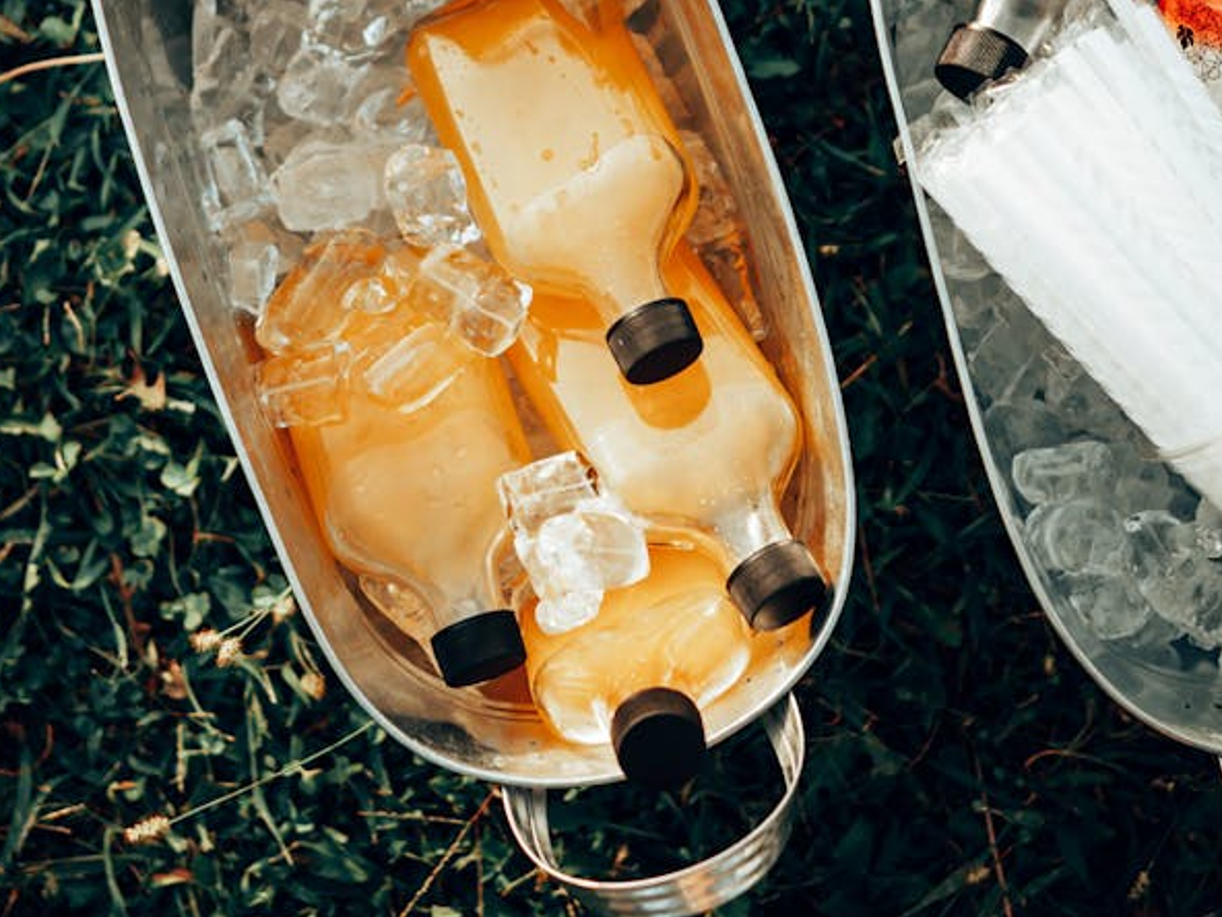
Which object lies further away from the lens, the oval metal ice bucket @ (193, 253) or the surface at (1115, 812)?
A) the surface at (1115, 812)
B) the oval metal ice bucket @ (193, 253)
A

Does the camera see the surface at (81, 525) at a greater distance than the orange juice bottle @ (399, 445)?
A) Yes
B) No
A

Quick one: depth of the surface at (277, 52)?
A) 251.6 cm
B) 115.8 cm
B

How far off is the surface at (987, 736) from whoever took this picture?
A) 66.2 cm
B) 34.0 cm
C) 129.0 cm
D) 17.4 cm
C

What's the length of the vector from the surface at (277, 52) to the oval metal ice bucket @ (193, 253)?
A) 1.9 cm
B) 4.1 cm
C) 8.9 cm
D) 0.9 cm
C

